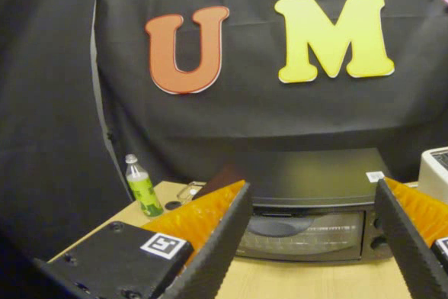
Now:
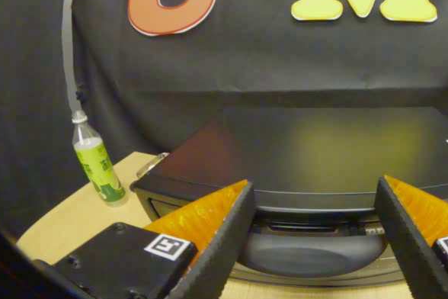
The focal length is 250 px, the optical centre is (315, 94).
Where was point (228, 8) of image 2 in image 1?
[231, 73]
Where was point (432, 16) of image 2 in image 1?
[390, 70]
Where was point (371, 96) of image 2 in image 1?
[342, 137]
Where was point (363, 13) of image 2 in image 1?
[333, 74]
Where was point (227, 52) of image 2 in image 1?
[233, 107]
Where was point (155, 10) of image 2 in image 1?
[173, 73]
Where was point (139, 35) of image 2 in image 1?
[162, 92]
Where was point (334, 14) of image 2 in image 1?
[310, 76]
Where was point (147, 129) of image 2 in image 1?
[173, 165]
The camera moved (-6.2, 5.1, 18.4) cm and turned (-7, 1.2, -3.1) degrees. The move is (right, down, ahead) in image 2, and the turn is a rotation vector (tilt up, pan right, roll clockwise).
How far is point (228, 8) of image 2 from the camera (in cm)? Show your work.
In image 1: (231, 73)
Lens distortion: too large to triangulate
Depth by eye ~ 50.4 cm
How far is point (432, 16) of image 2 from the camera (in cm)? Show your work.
In image 1: (390, 70)
Lens distortion: too large to triangulate
Depth by eye ~ 51.1 cm
